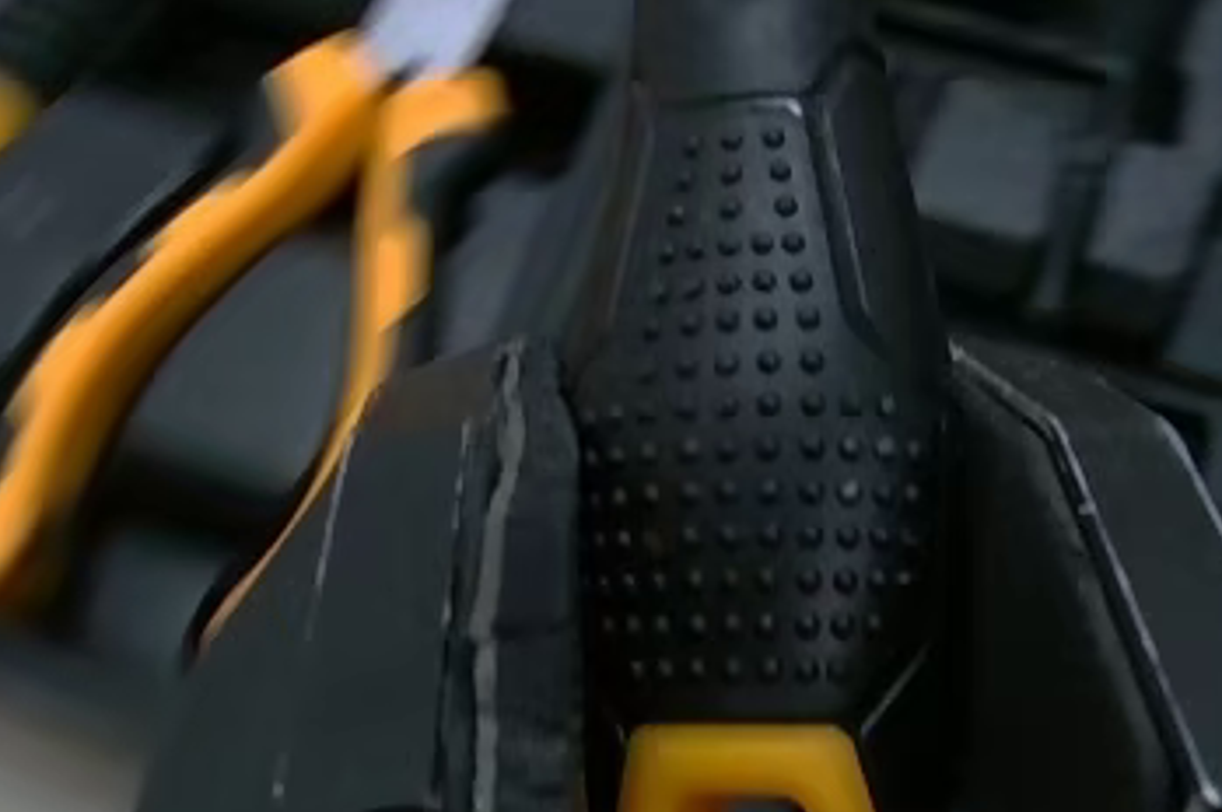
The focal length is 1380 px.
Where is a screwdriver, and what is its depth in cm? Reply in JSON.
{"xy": [754, 358], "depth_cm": 7.7}
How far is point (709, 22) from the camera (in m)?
0.087
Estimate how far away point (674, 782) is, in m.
0.074
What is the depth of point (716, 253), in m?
0.080
